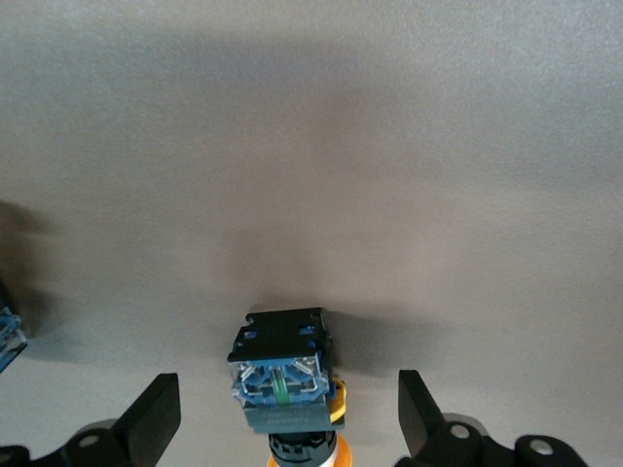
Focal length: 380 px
I want to know how far the yellow button seen at (282,375) is from the camera. Tell me briefly.
=> Somewhere near 13.7 centimetres.
Of the two, the spot at (426,309) and the spot at (125,437), which is closest to the camera? Tell me briefly.
=> The spot at (125,437).
How far away does the spot at (438,153) sit from the point where this was shot? Tell me briefly.
=> About 12.4 centimetres.
